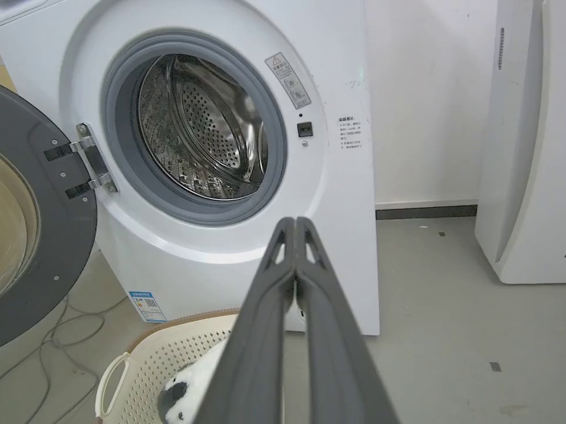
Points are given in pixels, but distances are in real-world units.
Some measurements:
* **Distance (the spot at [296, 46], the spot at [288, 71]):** 0.04 m
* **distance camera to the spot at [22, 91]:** 0.50 m
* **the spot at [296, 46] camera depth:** 0.37 m
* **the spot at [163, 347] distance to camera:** 0.61 m
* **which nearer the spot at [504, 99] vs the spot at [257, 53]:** the spot at [257, 53]
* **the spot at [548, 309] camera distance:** 0.61 m
